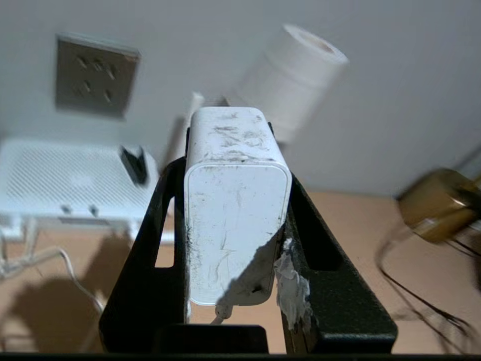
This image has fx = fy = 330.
<question>How do the scuffed white block and the socket compare, which is closer to the camera?</question>
<answer>Going with the scuffed white block.</answer>
<question>Can you estimate how wide the socket actually is?</question>
<answer>0.086 m or so.</answer>
<question>Could you work out the distance between the scuffed white block and the socket?</question>
<answer>Somewhere around 0.328 m.</answer>
